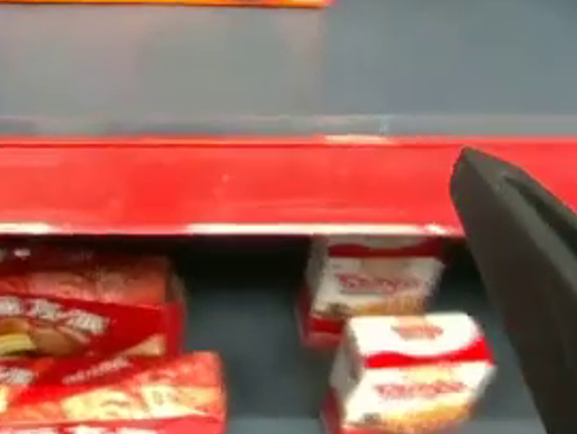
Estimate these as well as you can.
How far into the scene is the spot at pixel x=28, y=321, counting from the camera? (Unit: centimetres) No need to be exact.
approximately 54 cm
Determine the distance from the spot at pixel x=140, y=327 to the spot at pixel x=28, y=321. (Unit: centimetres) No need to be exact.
approximately 9 cm
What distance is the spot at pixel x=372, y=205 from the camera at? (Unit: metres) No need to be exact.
approximately 0.31 m
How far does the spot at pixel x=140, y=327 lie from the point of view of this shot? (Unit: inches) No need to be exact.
approximately 22 in
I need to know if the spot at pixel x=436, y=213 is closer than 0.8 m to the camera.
yes
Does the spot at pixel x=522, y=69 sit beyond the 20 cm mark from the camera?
yes
